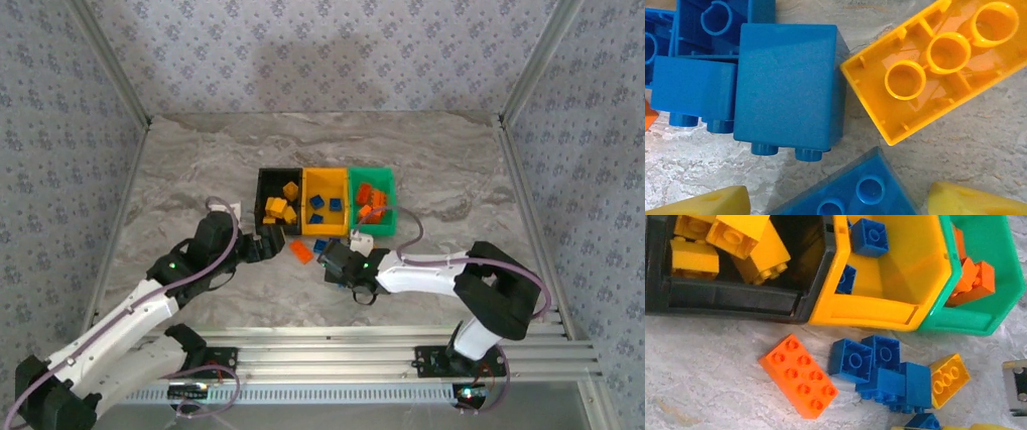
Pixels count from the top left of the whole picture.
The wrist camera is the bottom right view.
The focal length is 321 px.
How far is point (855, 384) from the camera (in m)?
0.297
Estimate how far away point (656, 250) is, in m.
0.180
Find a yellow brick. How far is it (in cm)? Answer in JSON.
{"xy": [949, 380], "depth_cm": 32.9}
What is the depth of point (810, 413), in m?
0.249
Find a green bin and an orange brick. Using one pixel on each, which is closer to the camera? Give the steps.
Green bin: pixel (980, 216), depth ≈ 37.6 cm
Orange brick: pixel (798, 375), depth ≈ 24.7 cm
Compare the depths: 24.7 < 37.6
Closer to the camera: orange brick
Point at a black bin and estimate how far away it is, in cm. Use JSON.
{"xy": [723, 299], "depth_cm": 22.0}
